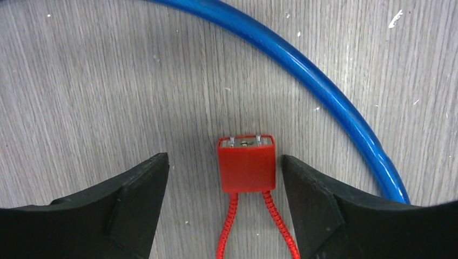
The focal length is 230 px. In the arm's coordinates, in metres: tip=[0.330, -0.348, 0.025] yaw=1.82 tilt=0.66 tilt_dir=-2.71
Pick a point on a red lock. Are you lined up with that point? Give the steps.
Red lock: pixel (245, 151)
Where the gripper would land, going straight down: (223, 158)
Error right in the picture: about 0.015 m
Error up in the picture: about 0.011 m
Picture right, in the arm's axes = (cos(yaw), sin(yaw)) = (cos(1.82), sin(1.82)) = (-0.247, 0.969)
Picture up, in the arm's axes = (-sin(yaw), cos(yaw)) = (-0.969, -0.247)
Move = error right * picture right + error up * picture up = 0.015 * (-0.247, 0.969) + 0.011 * (-0.969, -0.247) = (-0.014, 0.012) m
Target = tip + move = (0.330, -0.348) + (-0.014, 0.012) = (0.316, -0.336) m
Length of the move = sqrt((-0.014)^2 + 0.012^2) = 0.018 m
Lined up (within 0.02 m)? 0.018 < 0.02, so yes
